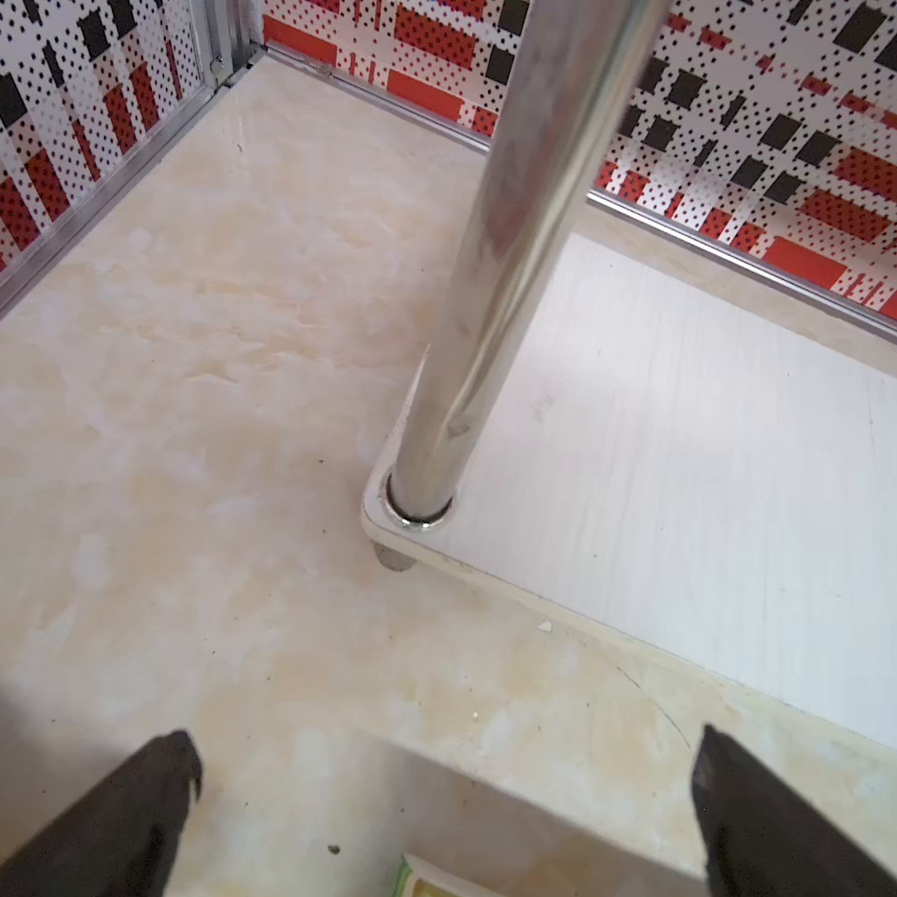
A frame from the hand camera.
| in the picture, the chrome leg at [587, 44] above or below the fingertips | above |
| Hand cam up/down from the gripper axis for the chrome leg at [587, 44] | up |
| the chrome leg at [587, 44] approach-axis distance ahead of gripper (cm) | 2.1 |
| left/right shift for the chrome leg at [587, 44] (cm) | right 2.0 |
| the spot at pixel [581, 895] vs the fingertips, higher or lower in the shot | lower |
